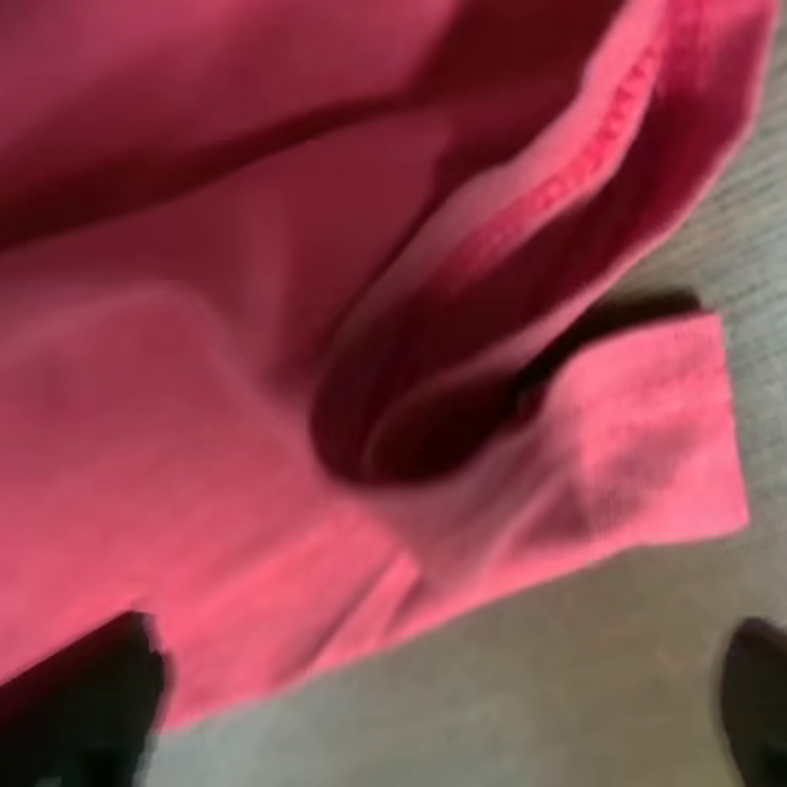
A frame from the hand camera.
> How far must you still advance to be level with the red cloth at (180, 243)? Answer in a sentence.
Moving straight along its axis, the tool tip reaches the level of the red cloth at (180, 243) after 21 mm.
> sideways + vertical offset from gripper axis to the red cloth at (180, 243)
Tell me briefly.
Move the gripper 34 mm left and 50 mm up.
